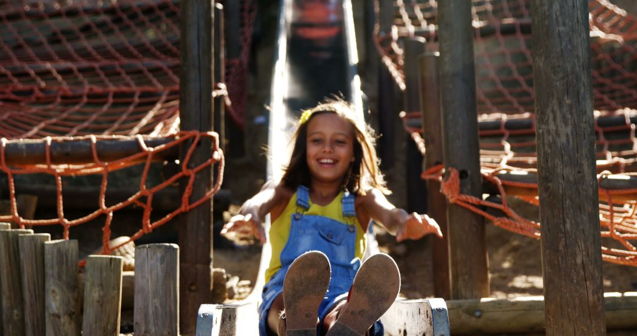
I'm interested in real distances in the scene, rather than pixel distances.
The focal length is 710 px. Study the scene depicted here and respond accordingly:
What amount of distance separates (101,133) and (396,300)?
8.63ft

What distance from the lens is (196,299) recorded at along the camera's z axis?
9.69 ft

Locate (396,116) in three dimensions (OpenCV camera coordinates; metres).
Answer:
(0.68, -0.45, 6.18)

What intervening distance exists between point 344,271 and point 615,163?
1518mm

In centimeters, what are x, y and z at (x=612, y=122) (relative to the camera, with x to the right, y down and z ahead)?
(172, -26, 414)

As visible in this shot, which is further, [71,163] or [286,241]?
[71,163]

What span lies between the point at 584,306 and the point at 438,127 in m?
1.75

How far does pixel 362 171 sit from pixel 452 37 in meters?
0.68

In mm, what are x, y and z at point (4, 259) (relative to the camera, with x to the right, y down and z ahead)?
(-1096, 318, 2463)

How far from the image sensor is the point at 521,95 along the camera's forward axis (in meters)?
6.64

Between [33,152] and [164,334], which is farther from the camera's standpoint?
[33,152]

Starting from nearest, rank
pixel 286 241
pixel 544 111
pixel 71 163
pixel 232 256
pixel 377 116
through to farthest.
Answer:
pixel 544 111 → pixel 286 241 → pixel 71 163 → pixel 232 256 → pixel 377 116

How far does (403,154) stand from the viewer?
6777 mm

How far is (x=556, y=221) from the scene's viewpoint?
194 centimetres

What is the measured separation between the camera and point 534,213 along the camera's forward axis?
5227mm

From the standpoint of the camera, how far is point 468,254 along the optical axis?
2.79m

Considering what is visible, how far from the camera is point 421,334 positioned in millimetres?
2090

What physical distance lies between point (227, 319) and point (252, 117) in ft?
17.8

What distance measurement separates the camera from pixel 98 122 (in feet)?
16.9

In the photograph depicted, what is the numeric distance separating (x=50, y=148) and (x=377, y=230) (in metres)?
2.85

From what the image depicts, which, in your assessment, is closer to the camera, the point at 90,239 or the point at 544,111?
the point at 544,111

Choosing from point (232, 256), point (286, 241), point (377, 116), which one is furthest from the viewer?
point (377, 116)

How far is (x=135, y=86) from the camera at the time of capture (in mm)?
4711
